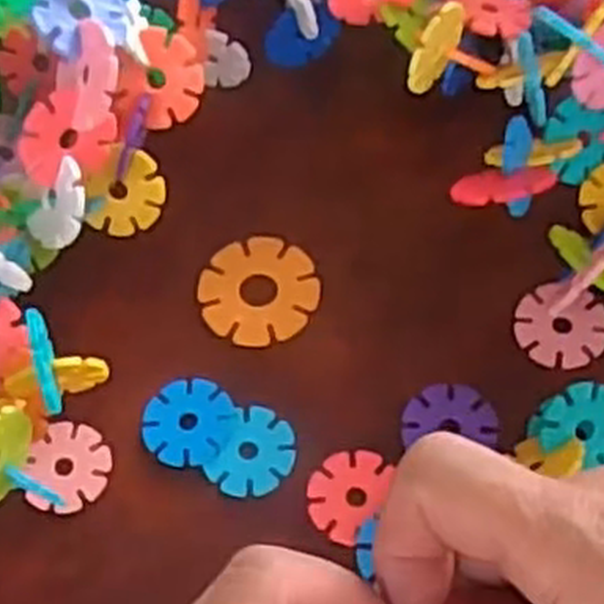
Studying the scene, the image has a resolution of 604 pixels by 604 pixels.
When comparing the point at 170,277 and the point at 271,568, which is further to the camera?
the point at 170,277

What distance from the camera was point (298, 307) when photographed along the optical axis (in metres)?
0.388

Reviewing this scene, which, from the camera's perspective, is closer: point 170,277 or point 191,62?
point 191,62

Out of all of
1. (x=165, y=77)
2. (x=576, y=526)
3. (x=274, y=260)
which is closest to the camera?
(x=576, y=526)

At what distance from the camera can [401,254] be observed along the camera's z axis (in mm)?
401

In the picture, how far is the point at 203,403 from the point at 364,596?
153mm

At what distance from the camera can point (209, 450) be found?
0.361 metres

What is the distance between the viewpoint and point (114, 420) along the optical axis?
0.370 metres

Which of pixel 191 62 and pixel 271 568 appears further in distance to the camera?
pixel 191 62

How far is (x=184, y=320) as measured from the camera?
389mm

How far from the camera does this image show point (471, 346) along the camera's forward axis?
0.381 m

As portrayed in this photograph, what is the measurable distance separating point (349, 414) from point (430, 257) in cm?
7.0

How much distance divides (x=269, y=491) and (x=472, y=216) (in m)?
0.130

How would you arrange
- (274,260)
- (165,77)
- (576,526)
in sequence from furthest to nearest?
1. (274,260)
2. (165,77)
3. (576,526)

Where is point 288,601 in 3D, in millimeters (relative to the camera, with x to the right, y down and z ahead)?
(-3, 61, 212)

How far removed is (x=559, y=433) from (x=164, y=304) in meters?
0.148

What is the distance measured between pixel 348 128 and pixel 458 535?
0.243 meters

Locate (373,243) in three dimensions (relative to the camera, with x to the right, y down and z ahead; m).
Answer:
(0.027, -0.022, 0.404)

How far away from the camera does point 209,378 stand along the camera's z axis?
377mm

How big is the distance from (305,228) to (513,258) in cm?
7.8

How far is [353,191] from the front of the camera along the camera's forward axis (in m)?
0.415

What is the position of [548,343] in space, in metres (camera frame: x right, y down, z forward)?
(0.086, 0.015, 0.376)

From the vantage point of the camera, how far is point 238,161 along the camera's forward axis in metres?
0.424
